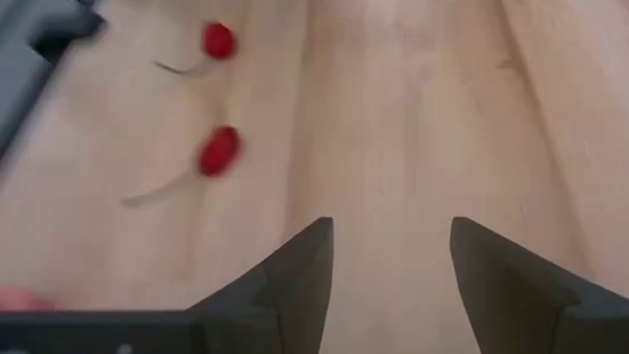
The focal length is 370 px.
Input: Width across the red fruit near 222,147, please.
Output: 1.8 centimeters
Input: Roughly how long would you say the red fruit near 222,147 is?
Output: 3.1 centimeters
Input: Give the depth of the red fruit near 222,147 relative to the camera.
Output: 20.7 centimeters
